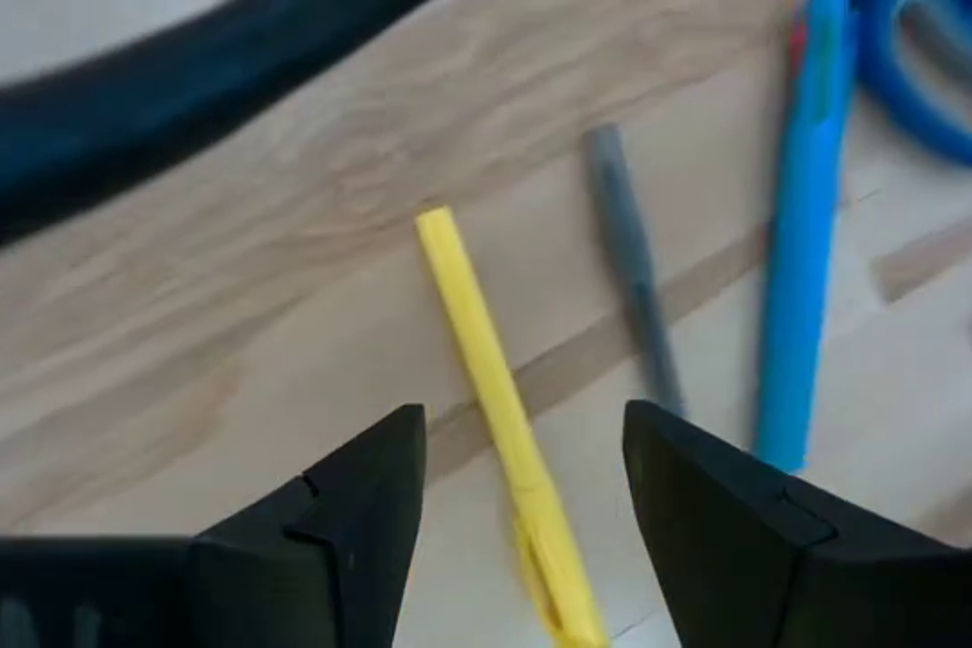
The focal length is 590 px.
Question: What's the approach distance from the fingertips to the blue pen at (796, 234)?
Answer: 63 mm

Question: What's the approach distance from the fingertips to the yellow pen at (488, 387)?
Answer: 40 mm

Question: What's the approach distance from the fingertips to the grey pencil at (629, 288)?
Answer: 59 mm

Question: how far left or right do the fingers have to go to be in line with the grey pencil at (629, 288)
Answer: Right by 32 mm

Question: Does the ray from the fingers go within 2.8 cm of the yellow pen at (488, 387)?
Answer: Yes

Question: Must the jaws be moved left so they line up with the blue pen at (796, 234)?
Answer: No

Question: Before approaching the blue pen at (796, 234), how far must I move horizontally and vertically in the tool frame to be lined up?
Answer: Right by 78 mm and up by 26 mm

